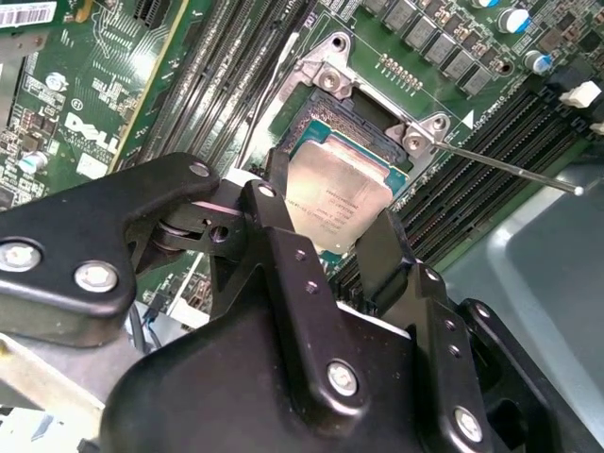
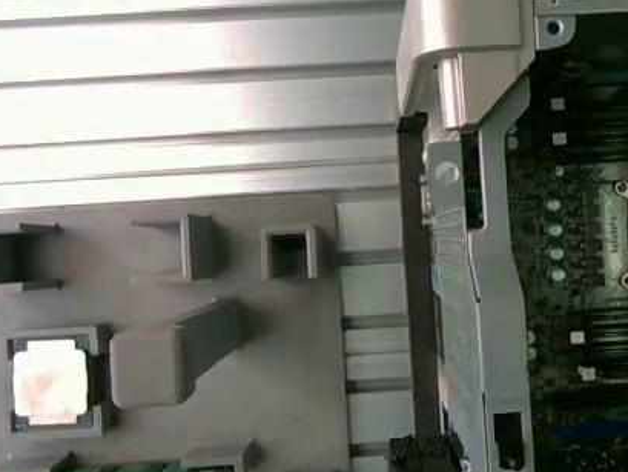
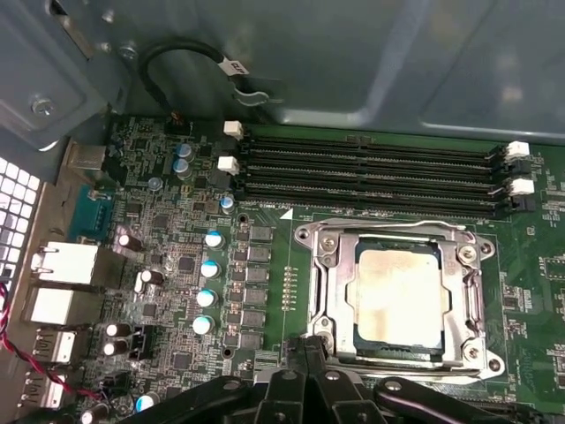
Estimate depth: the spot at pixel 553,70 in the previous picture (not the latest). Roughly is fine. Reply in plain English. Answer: Estimated at 320 millimetres.
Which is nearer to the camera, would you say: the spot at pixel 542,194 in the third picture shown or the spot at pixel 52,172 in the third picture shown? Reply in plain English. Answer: The spot at pixel 52,172 in the third picture shown.
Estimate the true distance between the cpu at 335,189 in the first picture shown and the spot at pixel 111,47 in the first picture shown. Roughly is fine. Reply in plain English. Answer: 111 millimetres or so.
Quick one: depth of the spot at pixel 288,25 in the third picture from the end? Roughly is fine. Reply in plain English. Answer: About 146 millimetres from the camera.
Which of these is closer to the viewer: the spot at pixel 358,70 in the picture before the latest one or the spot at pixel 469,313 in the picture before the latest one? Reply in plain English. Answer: The spot at pixel 469,313 in the picture before the latest one, I think.
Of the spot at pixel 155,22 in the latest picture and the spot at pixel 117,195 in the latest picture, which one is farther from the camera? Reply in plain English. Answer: The spot at pixel 117,195 in the latest picture is further away.
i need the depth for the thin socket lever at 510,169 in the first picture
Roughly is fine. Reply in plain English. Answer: 123 millimetres.
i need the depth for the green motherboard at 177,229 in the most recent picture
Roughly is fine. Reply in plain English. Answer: It's about 183 millimetres away.
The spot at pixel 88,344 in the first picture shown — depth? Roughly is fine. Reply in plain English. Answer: Somewhere near 60 millimetres.
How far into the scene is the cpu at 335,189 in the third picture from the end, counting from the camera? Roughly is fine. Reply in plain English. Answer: Approximately 146 millimetres.
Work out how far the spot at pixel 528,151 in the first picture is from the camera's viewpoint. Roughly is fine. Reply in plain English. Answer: Maybe 166 millimetres.
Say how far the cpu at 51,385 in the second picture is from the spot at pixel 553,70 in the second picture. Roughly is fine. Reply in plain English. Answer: Best guess: 339 millimetres.
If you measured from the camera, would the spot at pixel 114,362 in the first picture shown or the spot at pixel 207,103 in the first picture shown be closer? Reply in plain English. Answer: The spot at pixel 114,362 in the first picture shown, it seems.
